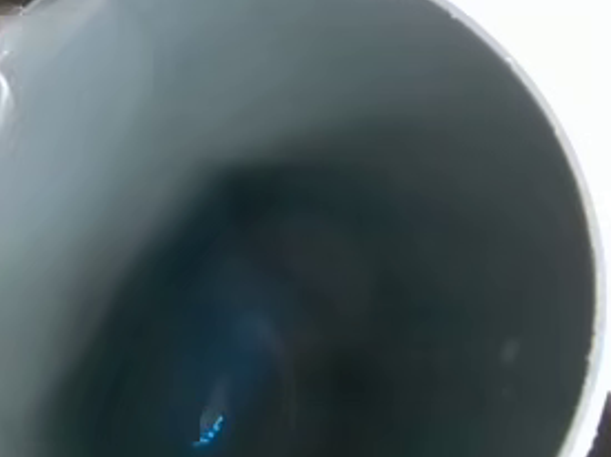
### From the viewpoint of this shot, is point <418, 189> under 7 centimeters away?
Nope.

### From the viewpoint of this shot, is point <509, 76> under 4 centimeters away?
Nope.

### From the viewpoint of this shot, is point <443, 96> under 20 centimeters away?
Yep.

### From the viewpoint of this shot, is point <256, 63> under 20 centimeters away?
Yep.

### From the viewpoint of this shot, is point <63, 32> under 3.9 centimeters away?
Nope.

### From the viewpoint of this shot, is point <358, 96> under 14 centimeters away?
Yep.

